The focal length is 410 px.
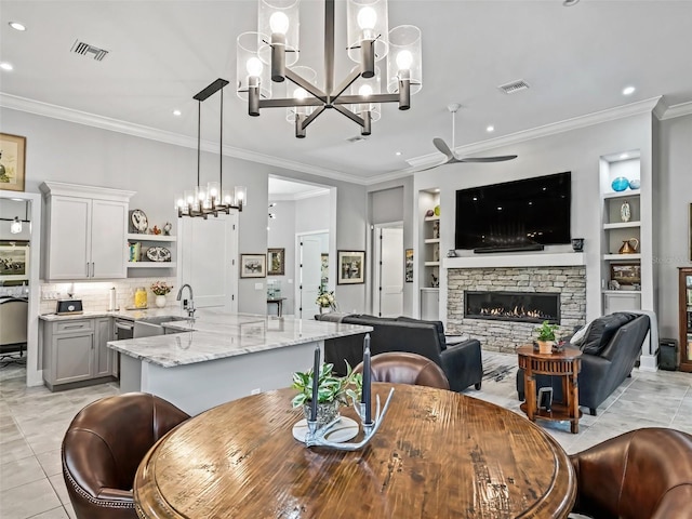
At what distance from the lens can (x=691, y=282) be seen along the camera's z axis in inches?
207

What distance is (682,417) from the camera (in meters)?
3.72

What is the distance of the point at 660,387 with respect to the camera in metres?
4.69

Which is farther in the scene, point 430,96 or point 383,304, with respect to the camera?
point 383,304

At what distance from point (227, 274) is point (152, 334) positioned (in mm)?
2772

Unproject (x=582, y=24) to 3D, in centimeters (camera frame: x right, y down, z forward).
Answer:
(212, -211, 369)

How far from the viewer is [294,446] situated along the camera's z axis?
51.4 inches

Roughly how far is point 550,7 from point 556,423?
11.7 feet

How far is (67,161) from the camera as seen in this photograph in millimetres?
5438

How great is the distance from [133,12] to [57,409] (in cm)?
382

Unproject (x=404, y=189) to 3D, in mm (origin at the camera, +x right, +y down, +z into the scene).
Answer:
(1286, -1522, 8992)

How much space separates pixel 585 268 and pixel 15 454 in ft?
22.0

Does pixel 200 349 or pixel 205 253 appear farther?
pixel 205 253

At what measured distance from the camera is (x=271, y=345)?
8.95 feet

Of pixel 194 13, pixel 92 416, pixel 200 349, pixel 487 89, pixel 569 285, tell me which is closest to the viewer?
pixel 92 416

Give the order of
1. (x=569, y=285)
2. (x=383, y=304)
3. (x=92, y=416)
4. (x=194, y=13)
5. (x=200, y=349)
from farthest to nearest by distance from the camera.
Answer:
(x=383, y=304)
(x=569, y=285)
(x=194, y=13)
(x=200, y=349)
(x=92, y=416)

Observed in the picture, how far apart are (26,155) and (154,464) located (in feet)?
18.2

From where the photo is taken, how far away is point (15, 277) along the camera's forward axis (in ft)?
17.0

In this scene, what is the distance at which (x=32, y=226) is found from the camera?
4996 mm

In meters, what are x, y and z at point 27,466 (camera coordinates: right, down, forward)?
(-2.25, 1.46, 2.91)

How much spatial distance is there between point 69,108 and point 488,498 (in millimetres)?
6425

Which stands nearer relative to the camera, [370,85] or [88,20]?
[370,85]

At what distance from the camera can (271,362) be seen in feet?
9.92
